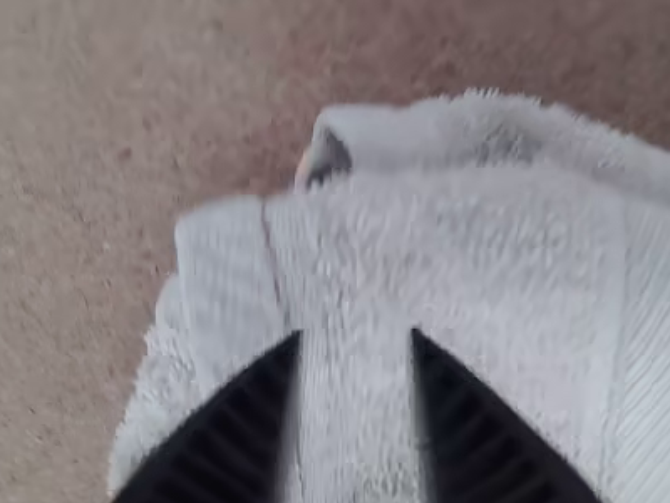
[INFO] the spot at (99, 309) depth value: 18.8 cm
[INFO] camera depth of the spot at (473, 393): 12.8 cm
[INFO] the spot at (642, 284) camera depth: 17.9 cm
